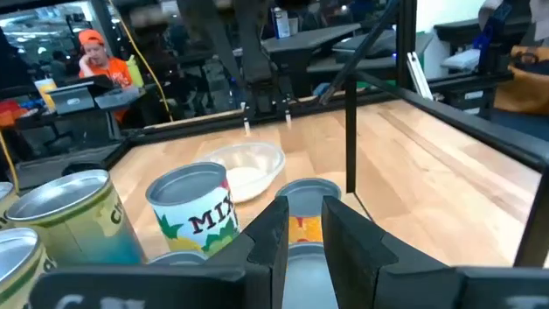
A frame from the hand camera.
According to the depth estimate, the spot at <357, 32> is 1.3 metres from the camera.
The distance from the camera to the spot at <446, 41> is 3.0 metres.
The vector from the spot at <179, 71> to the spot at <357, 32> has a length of 2.5 metres.
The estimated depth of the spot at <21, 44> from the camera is 3.1 metres.
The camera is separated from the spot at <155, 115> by 2.3 metres.
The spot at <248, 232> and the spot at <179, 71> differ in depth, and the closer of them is the spot at <248, 232>.
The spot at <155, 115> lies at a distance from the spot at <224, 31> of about 2.3 metres.
